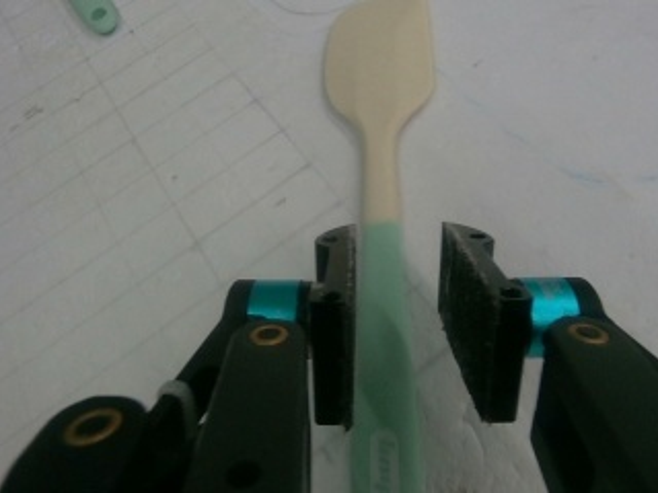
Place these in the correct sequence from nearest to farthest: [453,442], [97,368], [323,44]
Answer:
[453,442] < [97,368] < [323,44]

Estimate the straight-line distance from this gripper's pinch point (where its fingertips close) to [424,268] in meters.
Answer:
0.027

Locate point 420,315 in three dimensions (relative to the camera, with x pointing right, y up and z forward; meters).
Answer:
(0.026, -0.020, 0.126)

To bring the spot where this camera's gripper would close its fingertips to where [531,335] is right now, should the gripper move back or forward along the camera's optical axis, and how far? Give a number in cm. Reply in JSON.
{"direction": "back", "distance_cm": 4.1}

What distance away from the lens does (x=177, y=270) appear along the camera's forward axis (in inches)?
6.00

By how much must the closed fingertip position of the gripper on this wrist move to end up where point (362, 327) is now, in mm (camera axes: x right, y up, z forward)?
(-6, -13, 6)

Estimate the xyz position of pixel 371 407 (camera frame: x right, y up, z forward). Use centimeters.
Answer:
(1.1, -4.0, 11.0)

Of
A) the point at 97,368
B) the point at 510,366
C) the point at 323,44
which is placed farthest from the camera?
the point at 323,44

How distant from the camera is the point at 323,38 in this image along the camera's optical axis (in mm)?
181

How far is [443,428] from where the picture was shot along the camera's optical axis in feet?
0.381

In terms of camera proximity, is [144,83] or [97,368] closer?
[97,368]

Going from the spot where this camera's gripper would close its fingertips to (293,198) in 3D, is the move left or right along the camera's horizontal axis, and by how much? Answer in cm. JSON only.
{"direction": "left", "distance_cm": 2.7}

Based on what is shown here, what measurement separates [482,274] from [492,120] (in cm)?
9.1

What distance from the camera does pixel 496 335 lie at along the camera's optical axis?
71mm

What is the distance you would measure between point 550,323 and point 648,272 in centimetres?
7.5

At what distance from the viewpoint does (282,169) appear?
160 mm

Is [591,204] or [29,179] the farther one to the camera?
[29,179]

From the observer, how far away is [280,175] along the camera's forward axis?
0.521 feet

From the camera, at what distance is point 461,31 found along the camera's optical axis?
16.8 cm

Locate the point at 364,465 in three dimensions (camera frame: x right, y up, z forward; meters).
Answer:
(0.009, -0.052, 0.104)

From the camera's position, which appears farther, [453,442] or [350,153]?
[350,153]

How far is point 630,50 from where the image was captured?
14.9 cm

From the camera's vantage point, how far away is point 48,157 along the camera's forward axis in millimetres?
186

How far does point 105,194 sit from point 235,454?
0.150m

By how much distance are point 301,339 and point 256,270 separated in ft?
0.268

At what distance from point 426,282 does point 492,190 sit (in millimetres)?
37

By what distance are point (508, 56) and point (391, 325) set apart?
0.110 meters
